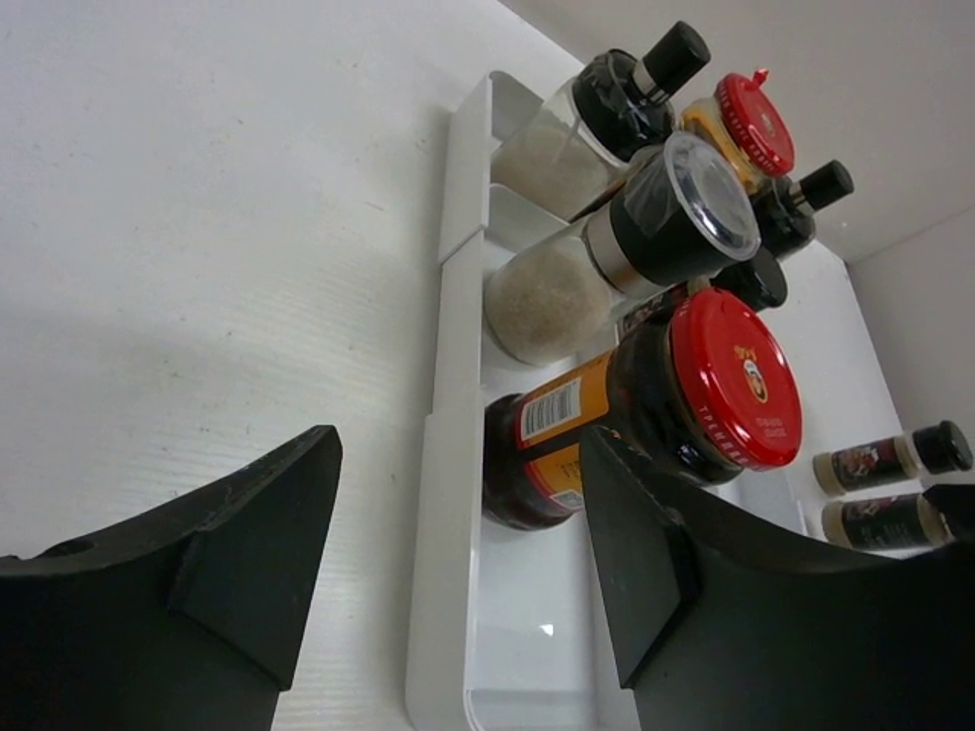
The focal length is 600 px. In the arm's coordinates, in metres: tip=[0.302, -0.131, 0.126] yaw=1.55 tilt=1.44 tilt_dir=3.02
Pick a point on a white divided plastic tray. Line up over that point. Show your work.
White divided plastic tray: at (509, 638)
Going straight down, the gripper lands at: (286, 535)
Error right in the image ≈ 0.110 m
Error up in the image ≈ -0.030 m
Image right, in the arm's axes = (cos(yaw), sin(yaw)) = (cos(1.55), sin(1.55)) = (0.021, 1.000)
Image up, in the arm's axes = (-sin(yaw), cos(yaw)) = (-1.000, 0.021)
Move = error right × image right + error up × image up = 0.110 × (0.021, 1.000) + (-0.030) × (-1.000, 0.021) = (0.032, 0.109) m
Goal = tip + move = (0.302, -0.131) + (0.032, 0.109) = (0.334, -0.022) m
Distance to move = √(0.032² + 0.109²) = 0.114 m
Lined up already (within 0.02 m)? 0.114 ≥ 0.02, so no
